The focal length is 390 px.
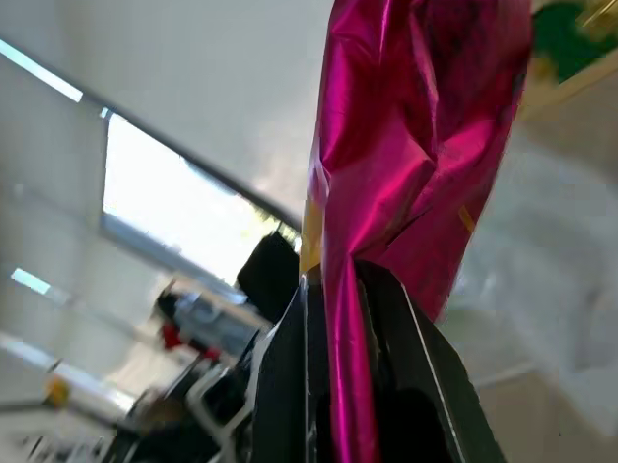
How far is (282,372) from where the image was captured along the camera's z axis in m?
0.07

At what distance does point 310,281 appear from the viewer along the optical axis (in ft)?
0.25

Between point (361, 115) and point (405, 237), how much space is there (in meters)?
0.04

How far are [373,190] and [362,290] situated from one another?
22mm

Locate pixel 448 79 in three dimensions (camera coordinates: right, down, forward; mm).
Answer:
(40, -44, 111)

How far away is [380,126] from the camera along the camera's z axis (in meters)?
0.09

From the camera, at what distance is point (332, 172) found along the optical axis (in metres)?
0.09

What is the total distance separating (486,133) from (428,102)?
2.8 cm

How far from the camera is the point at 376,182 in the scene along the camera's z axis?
0.08 m

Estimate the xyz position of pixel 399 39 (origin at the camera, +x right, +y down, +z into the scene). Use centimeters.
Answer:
(2.3, -4.8, 9.8)

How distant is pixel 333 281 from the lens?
2.89 inches

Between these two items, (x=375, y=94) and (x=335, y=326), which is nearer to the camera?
(x=335, y=326)

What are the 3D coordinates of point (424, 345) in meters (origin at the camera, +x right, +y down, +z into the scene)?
(0.020, 0.020, 0.067)

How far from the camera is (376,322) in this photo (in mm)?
70

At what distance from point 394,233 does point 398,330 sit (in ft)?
0.11

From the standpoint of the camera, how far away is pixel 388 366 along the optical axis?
6.5cm

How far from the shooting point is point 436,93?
3.95 inches

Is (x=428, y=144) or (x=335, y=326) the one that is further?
(x=428, y=144)

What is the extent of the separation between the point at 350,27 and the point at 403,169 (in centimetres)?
4.0

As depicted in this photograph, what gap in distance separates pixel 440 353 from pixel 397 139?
0.05m
